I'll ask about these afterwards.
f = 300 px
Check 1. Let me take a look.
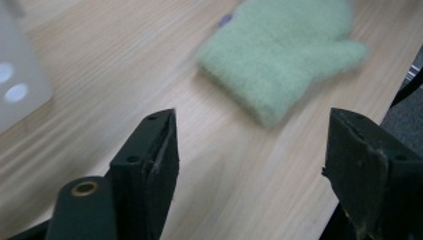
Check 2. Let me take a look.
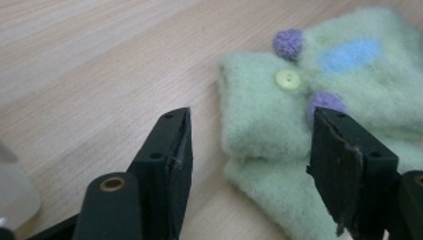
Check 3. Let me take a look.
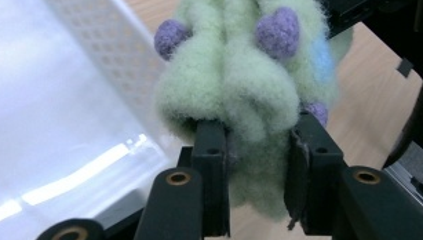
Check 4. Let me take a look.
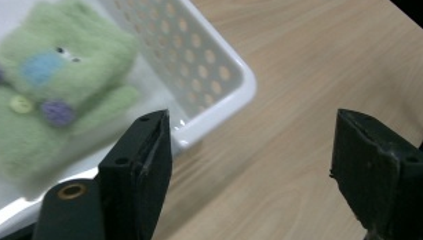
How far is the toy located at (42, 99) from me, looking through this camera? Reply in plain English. 17.7 centimetres from the camera.
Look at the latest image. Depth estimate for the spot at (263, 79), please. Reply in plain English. 29.4 centimetres, roughly.
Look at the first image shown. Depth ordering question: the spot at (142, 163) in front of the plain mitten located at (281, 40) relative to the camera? yes
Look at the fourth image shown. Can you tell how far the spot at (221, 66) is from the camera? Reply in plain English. I'd say 18.9 centimetres.
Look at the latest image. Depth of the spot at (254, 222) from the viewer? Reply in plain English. The depth is 22.2 centimetres.
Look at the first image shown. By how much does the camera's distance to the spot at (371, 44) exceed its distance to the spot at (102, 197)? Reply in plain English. About 14.3 centimetres.
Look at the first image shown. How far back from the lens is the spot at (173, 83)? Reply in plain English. Roughly 17.2 centimetres.
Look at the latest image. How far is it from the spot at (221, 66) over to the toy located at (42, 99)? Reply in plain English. 10.6 centimetres or so.
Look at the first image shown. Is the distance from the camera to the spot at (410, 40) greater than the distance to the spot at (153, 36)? yes
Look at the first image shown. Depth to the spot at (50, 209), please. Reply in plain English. Looks like 13.5 centimetres.
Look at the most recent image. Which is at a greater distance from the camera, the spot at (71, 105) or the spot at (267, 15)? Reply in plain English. The spot at (267, 15) is deeper.
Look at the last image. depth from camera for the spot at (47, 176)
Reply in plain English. Looks like 19.9 centimetres.
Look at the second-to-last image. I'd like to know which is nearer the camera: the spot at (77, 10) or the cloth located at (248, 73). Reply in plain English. The cloth located at (248, 73) is in front.
